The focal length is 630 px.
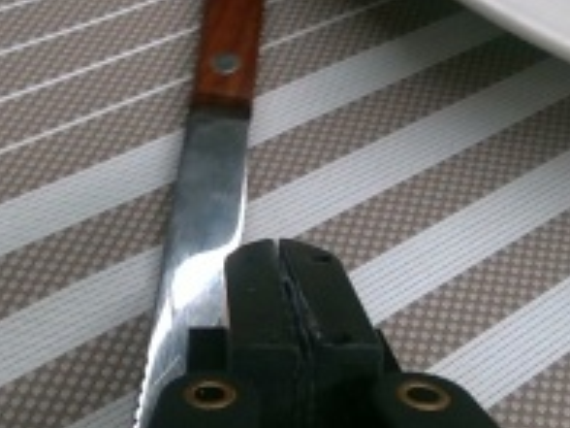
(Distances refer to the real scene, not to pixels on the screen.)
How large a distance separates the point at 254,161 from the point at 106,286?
0.041m

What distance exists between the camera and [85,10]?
0.484ft

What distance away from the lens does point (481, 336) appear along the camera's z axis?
119 mm

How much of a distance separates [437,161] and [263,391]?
0.080 meters

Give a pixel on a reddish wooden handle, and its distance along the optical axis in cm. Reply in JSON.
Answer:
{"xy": [231, 36], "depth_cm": 14.1}

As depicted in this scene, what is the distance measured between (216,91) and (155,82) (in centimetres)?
1.7

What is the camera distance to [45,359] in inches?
4.06

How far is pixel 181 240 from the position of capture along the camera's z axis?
108 millimetres

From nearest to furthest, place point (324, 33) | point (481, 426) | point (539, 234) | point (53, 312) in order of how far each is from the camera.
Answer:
point (481, 426) → point (53, 312) → point (539, 234) → point (324, 33)

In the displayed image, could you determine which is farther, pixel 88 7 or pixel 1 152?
pixel 88 7

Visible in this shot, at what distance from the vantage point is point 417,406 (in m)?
0.070

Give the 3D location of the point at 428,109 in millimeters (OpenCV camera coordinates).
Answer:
(32, -23, 147)

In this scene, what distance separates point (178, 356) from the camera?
97mm

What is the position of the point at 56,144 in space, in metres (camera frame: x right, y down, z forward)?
(-0.047, -0.014, 0.127)

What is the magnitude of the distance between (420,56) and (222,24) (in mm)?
48

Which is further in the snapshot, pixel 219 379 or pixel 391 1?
pixel 391 1

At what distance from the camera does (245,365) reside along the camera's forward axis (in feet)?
0.245

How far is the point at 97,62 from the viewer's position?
0.140 meters
